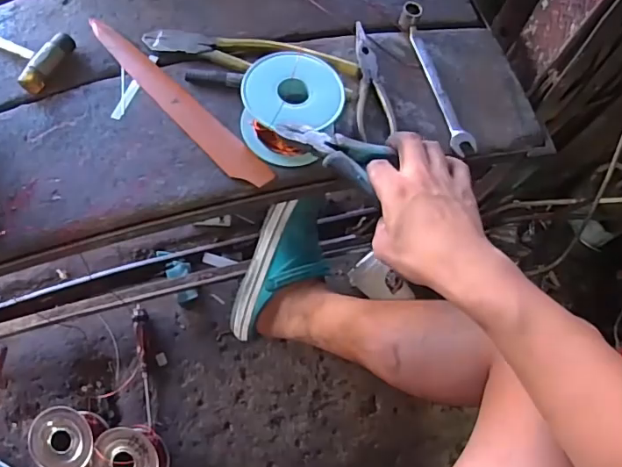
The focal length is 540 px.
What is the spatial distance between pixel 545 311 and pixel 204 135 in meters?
0.382

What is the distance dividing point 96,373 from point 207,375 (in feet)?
0.644

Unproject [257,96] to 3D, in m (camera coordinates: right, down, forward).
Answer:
(-0.048, -0.133, 0.510)

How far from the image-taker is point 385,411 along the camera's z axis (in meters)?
0.863

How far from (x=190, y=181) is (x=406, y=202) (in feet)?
0.769

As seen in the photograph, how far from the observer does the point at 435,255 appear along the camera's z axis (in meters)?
0.417

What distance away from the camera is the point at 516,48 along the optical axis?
2.458 feet

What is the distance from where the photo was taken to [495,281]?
0.395 metres

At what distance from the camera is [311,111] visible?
516mm

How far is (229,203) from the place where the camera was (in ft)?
1.860

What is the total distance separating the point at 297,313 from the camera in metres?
0.750

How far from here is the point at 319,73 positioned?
533mm

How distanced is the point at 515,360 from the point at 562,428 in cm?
6.4

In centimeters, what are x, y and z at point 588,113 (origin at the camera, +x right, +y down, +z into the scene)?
(41.8, -19.5, 72.5)

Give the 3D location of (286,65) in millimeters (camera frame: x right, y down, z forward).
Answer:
(-21, -172, 532)

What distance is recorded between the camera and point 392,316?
619 mm

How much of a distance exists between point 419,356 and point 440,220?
21.6cm
